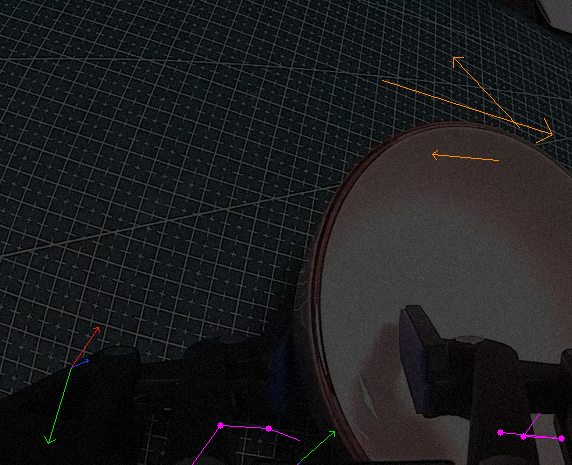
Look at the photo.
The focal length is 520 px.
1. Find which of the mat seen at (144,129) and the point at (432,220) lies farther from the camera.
the mat seen at (144,129)
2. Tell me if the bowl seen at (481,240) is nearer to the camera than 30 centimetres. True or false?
true
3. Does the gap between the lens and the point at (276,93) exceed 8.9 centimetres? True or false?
true
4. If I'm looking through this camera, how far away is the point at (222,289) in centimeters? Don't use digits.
seventeen centimetres
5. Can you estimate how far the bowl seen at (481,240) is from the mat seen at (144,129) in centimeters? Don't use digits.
thirteen centimetres
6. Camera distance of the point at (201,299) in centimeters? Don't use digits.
seventeen centimetres
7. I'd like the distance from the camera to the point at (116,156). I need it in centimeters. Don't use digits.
eighteen centimetres
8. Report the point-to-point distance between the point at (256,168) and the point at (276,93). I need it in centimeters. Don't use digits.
four centimetres
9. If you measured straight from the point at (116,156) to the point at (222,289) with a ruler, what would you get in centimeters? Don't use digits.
six centimetres
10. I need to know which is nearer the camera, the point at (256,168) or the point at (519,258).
the point at (519,258)
